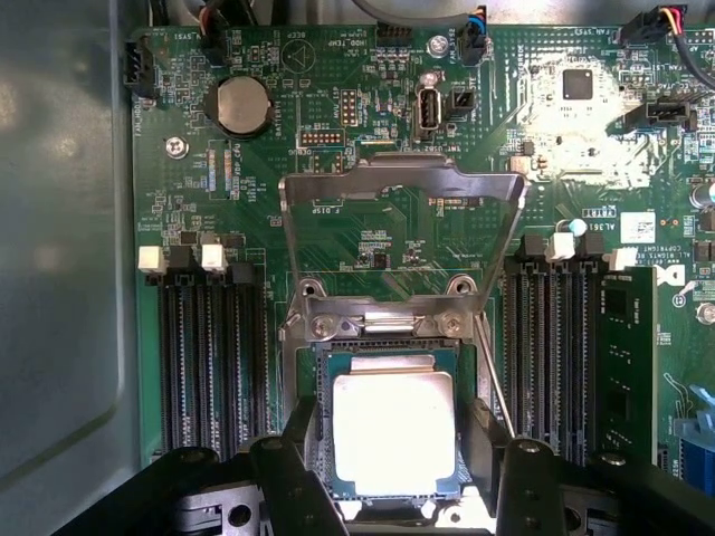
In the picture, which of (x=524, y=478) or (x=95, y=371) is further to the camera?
(x=95, y=371)

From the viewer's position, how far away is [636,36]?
0.156 metres

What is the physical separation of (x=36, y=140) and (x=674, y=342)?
217 millimetres

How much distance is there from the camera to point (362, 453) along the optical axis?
0.505ft

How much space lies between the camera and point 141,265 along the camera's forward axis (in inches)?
5.50

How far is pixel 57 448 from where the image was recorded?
119 mm

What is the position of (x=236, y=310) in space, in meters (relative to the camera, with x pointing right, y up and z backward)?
(-0.043, -0.014, -0.157)

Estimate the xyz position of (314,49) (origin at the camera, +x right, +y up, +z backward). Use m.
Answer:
(-0.015, 0.081, -0.159)

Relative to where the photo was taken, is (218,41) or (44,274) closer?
(44,274)

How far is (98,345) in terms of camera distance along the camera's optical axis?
0.140m

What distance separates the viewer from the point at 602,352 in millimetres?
156

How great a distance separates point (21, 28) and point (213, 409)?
0.124 m

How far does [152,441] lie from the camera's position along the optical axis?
0.159 metres

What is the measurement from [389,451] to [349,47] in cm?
14.6

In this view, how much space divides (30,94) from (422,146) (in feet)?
0.386

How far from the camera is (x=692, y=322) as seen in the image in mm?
164

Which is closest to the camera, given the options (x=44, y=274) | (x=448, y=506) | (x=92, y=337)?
(x=44, y=274)

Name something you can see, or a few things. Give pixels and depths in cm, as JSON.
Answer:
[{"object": "socket", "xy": [387, 344], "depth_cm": 15.6}, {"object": "green motherboard", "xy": [369, 239], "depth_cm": 16.1}, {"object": "cpu", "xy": [393, 429], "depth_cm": 15.4}]
